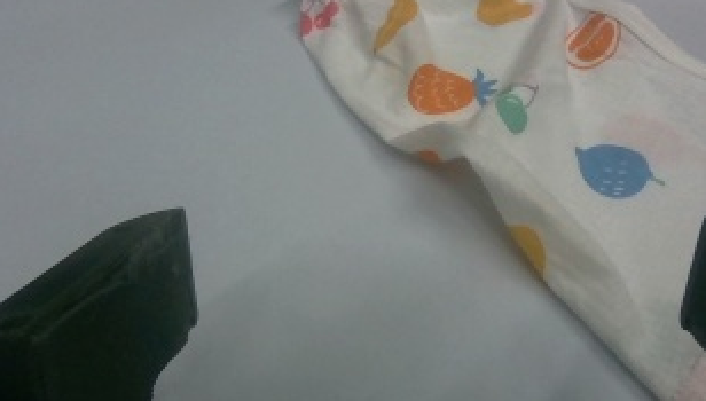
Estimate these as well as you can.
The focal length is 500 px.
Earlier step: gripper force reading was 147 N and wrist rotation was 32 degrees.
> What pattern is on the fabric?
The fabric has a colorful fruit print.
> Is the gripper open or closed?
The gripper is open.
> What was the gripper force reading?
The gripper force reading was 147 N.
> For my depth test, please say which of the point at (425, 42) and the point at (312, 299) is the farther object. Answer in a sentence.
I'd go with the point at (425, 42).
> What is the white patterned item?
A piece of cloth, likely a garment
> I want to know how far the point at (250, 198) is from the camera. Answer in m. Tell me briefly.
Maybe 0.180 m.
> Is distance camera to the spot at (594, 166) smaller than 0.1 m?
No
